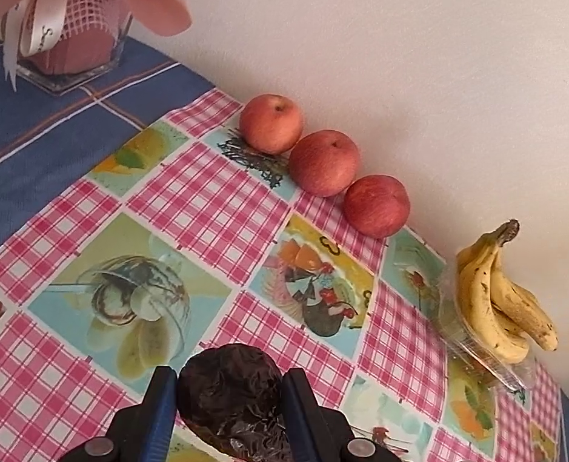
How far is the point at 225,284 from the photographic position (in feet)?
0.973

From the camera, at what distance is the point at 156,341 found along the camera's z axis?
0.789 ft

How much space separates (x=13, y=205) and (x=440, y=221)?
49.6 cm

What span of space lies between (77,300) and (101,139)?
17.3 centimetres

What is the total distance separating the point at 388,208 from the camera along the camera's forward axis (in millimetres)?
401

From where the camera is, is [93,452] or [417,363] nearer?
[93,452]

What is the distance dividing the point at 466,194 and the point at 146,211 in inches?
15.42

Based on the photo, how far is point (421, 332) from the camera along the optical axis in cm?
39.2

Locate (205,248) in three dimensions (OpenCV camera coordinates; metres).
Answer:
(-0.066, 0.014, 0.306)

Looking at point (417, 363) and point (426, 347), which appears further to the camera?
point (426, 347)

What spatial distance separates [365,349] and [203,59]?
413 mm

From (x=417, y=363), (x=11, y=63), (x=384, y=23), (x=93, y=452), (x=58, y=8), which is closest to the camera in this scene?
(x=93, y=452)

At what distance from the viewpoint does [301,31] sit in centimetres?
41.2

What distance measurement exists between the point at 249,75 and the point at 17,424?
17.97 inches

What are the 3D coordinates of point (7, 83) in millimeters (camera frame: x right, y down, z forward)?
(-295, -179, 306)

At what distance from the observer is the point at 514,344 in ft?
1.211

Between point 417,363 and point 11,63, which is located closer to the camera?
point 11,63

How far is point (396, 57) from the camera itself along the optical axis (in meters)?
0.396

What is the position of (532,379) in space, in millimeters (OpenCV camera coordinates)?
(325, 170, 368)

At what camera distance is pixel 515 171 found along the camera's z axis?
41.1cm

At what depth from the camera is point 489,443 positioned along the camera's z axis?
0.344 m

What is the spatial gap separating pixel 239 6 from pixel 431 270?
42.2 cm

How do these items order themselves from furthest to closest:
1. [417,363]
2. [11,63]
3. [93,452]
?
[417,363] > [11,63] > [93,452]
